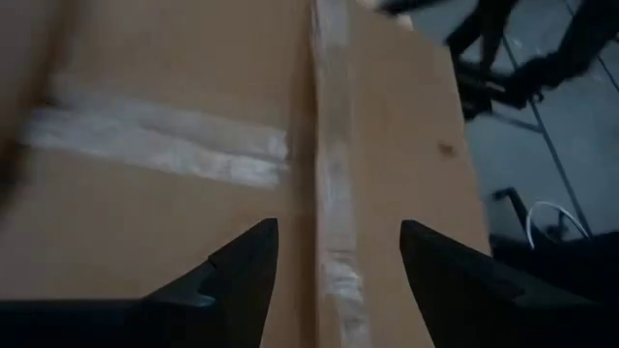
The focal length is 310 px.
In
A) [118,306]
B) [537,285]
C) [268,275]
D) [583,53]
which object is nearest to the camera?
[118,306]

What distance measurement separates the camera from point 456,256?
7.5cm

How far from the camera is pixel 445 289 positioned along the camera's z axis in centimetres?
7.7

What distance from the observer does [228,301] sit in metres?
0.06

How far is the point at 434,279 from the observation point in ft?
0.27

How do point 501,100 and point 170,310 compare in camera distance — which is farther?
point 501,100

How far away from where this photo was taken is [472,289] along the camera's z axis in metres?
0.07

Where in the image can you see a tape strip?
(329, 145)

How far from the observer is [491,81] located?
0.69 meters

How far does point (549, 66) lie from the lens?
659mm

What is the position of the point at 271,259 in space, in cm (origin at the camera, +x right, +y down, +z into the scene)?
(-1.2, 2.4, 9.1)

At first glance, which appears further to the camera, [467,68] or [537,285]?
[467,68]

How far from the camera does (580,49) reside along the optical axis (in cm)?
62.1

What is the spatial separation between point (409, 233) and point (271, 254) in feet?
0.14

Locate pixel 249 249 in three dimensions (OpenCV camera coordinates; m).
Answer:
(-0.016, 0.018, 0.078)
